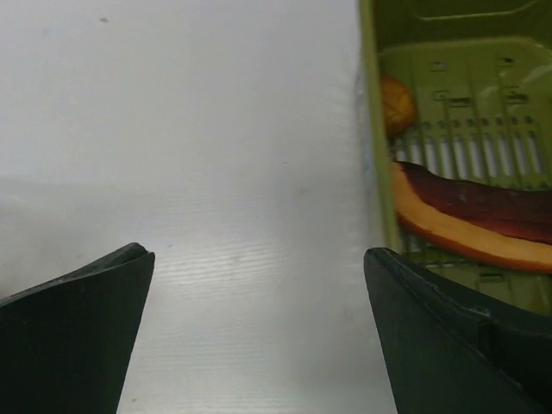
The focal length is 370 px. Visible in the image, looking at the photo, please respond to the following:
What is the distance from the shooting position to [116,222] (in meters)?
0.43

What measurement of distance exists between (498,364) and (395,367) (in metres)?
0.06

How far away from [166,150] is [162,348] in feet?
0.75

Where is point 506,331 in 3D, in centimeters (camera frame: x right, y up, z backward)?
(4.0, -2.2, -6.6)

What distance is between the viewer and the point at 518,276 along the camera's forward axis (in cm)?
37.2

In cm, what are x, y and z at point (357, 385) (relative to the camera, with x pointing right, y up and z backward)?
(8.4, -18.4, -38.5)

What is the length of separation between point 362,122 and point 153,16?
319 millimetres

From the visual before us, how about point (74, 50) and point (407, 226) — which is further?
point (74, 50)

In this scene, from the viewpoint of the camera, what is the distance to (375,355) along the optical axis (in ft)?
1.28

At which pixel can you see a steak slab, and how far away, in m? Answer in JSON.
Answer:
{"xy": [503, 220], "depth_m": 0.356}

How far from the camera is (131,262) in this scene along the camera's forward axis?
126 mm

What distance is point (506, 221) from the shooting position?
0.36m

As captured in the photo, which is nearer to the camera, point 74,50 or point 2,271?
point 2,271

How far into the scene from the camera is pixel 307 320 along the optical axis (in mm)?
402

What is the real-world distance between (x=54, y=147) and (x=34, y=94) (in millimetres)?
87

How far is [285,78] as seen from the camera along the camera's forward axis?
1.547 ft

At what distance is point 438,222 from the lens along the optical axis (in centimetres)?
35.7

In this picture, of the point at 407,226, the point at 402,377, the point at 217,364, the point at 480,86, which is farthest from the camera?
the point at 480,86
